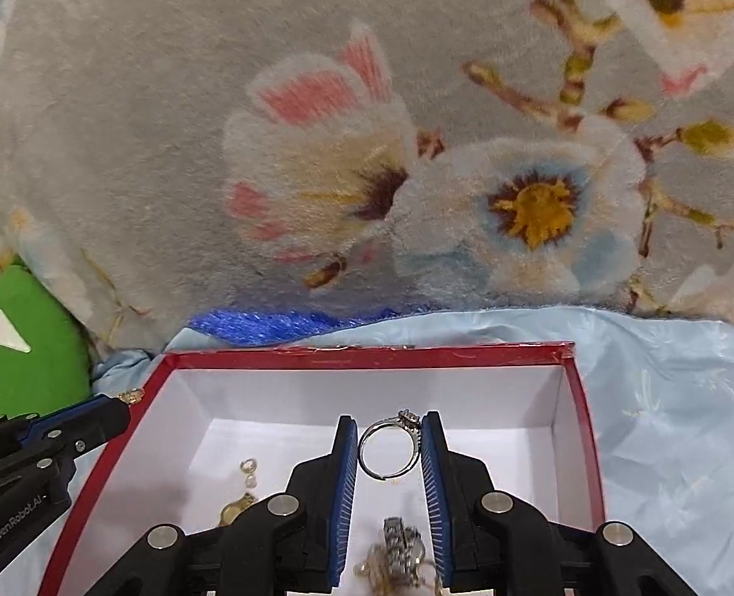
The distance separating the surface at (315, 44) and the surface at (70, 142) is roughly 0.274 m.
Of the surface at (361, 282) and the surface at (338, 501), the camera is farther from the surface at (361, 282).
The z-distance from the camera to the surface at (70, 142) is 0.299 m.
Between the surface at (225, 510) and the surface at (130, 185), the more distant from the lens is the surface at (130, 185).
The surface at (634, 209) lies at roughly 0.258 m from the camera.
The surface at (315, 44) appears at a camera distance of 0.226 m.
